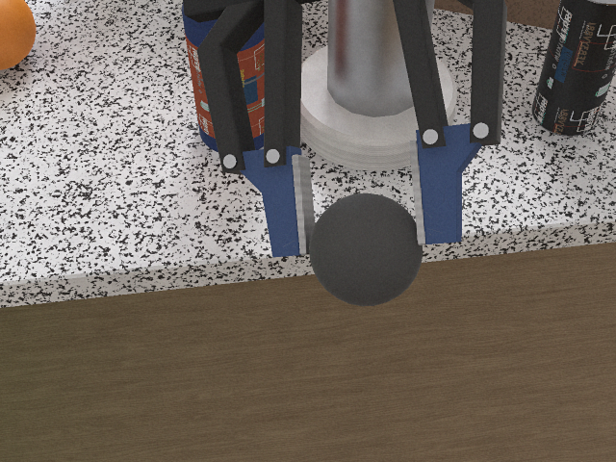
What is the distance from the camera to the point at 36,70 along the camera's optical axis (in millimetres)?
736

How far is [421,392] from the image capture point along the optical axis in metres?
1.541

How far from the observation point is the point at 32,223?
62.5 centimetres

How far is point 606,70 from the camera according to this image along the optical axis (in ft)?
2.051

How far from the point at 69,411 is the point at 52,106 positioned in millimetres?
948

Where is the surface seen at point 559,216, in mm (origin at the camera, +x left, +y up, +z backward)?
(-188, 11, -626)

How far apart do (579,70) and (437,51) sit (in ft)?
0.517

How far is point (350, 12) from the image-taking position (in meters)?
0.580

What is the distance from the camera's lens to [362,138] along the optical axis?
631mm

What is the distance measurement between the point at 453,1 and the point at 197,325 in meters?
1.009

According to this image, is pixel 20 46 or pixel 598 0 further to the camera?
pixel 20 46

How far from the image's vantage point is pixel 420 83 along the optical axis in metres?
0.253

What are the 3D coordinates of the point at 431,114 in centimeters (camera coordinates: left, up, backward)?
(-3.7, 3.5, -25.2)

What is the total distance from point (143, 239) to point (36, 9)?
31.0 cm

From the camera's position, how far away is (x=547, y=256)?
68.40 inches

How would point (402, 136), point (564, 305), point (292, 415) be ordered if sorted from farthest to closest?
point (564, 305) → point (292, 415) → point (402, 136)

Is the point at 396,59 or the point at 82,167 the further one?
the point at 82,167
